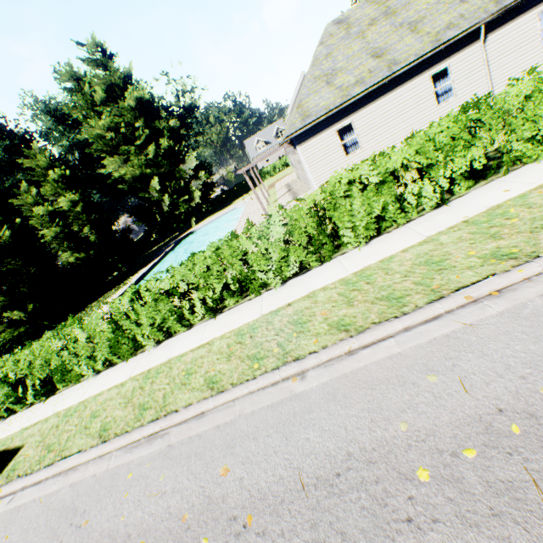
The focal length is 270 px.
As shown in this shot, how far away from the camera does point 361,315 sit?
4.66m

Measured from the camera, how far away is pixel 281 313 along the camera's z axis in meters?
6.05

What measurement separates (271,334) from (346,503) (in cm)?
314

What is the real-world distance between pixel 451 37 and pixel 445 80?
1.68m

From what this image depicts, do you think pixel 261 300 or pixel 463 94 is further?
pixel 463 94

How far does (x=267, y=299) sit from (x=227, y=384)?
2.62m

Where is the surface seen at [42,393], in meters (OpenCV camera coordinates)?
(-8.11, 4.32, 9.62)

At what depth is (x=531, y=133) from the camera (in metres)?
5.88

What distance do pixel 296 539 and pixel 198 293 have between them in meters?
5.67

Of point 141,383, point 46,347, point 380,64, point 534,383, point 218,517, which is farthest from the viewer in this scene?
point 380,64

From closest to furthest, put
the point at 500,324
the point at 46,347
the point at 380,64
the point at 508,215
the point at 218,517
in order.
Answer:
the point at 218,517, the point at 500,324, the point at 508,215, the point at 46,347, the point at 380,64

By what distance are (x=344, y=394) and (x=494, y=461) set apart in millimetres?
1604

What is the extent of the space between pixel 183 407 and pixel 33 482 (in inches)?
145

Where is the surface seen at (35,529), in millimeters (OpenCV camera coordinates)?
(-3814, 4171, 4383)

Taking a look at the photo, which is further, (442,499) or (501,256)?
(501,256)

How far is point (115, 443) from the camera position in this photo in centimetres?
506

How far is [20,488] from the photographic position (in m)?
5.54

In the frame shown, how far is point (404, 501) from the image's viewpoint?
95.3 inches

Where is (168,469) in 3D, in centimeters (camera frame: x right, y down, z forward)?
(-155, 297, 407)

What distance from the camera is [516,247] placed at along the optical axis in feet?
13.8

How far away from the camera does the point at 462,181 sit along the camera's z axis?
21.1 feet

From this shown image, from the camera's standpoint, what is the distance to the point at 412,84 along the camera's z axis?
13.4m

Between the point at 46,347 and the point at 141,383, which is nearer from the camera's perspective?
the point at 141,383
